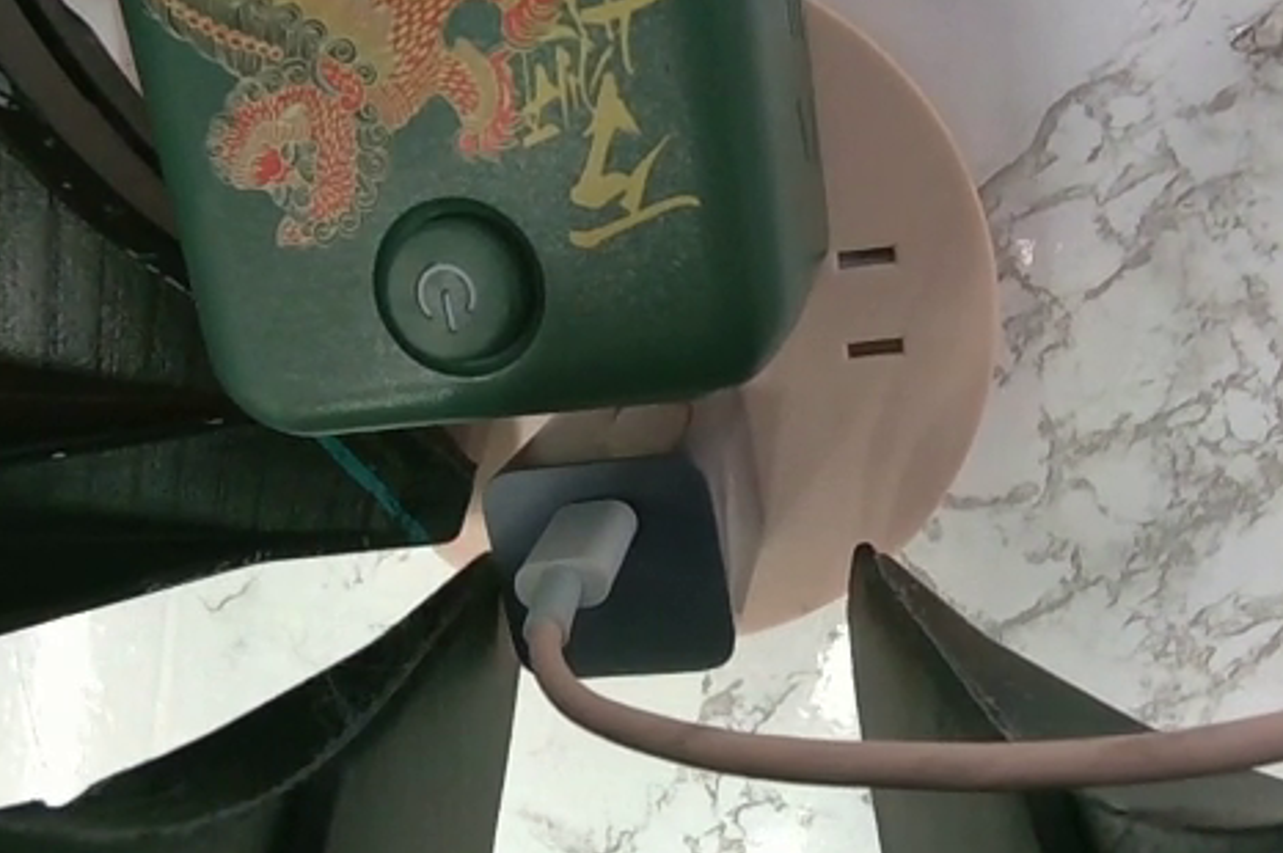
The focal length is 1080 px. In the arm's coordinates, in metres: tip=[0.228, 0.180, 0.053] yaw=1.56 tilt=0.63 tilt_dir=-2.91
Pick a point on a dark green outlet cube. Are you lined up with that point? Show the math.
Dark green outlet cube: at (466, 20)
Going straight down, the gripper lands at: (683, 579)
Offset right in the picture ≈ -0.009 m
Offset up in the picture ≈ 0.068 m
Picture right, in the arm's axes = (cos(yaw), sin(yaw)) = (cos(1.56), sin(1.56)) = (0.011, 1.000)
Picture up, in the arm's axes = (-sin(yaw), cos(yaw)) = (-1.000, 0.011)
Move = offset right · picture right + offset up · picture up = -0.009 · (0.011, 1.000) + 0.068 · (-1.000, 0.011) = (-0.068, -0.008) m
Goal = tip + move = (0.228, 0.180) + (-0.068, -0.008) = (0.160, 0.172) m
Distance to move = √((-0.068)² + (-0.008)²) = 0.068 m
Lined up (within 0.02 m)? 0.068 ≥ 0.02, so no
